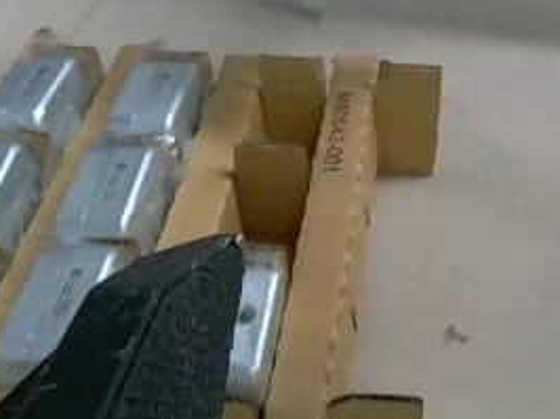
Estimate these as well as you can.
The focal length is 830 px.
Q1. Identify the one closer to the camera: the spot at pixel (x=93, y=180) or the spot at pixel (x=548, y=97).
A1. the spot at pixel (x=93, y=180)

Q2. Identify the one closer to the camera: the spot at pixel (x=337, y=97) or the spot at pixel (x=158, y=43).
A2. the spot at pixel (x=337, y=97)

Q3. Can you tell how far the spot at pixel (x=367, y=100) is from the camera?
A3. 30.0 centimetres

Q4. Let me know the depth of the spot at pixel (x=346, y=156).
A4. 28.1 centimetres

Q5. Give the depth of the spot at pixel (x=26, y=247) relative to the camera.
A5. 26.6 centimetres

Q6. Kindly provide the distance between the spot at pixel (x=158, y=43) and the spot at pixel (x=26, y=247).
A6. 16.1 centimetres

